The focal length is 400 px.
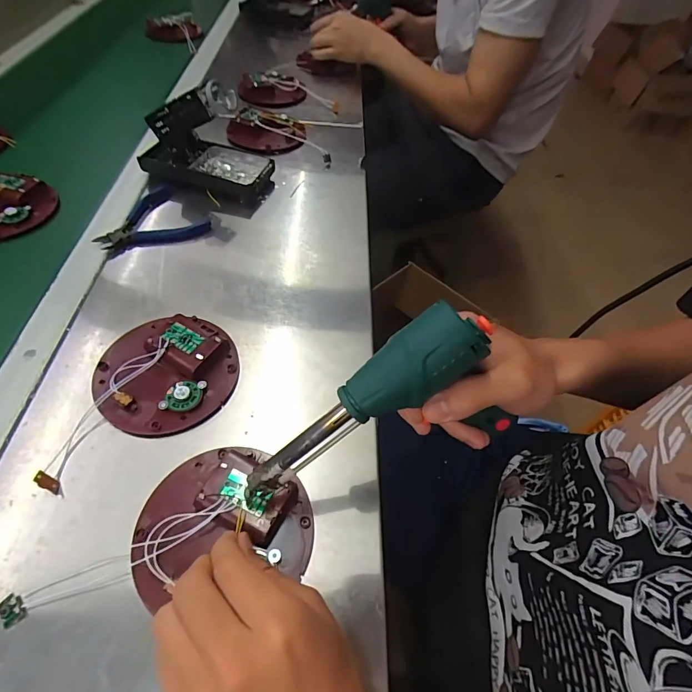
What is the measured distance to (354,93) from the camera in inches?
32.34

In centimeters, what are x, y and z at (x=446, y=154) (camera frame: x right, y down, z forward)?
(24.5, -46.7, 97.2)

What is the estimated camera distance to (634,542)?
22.2 centimetres

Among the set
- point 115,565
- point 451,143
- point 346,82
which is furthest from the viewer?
point 451,143

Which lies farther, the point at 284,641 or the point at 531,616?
the point at 531,616

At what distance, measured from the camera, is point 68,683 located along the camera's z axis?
0.239m

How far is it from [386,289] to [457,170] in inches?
13.18

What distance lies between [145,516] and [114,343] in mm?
173

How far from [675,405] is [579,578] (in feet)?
0.377

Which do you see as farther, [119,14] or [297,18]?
[297,18]

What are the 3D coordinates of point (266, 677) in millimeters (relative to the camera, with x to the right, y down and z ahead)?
(-36, 150, 181)

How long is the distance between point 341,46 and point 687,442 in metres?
0.899

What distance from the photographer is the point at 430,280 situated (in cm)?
110.9

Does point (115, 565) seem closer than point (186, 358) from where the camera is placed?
Yes

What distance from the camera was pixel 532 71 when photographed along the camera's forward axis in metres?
0.753

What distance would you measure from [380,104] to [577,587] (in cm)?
110.7

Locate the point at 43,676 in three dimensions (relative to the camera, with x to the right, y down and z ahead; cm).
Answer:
(-18.1, 19.8, 24.0)

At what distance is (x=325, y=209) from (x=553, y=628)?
19.62 inches

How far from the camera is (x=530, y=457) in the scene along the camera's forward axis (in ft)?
1.346

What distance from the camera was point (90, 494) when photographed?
30.2cm

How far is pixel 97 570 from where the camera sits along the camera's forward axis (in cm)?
27.3

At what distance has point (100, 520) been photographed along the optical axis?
29.2cm

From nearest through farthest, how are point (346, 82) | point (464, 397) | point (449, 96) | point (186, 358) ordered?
point (464, 397) < point (186, 358) < point (449, 96) < point (346, 82)
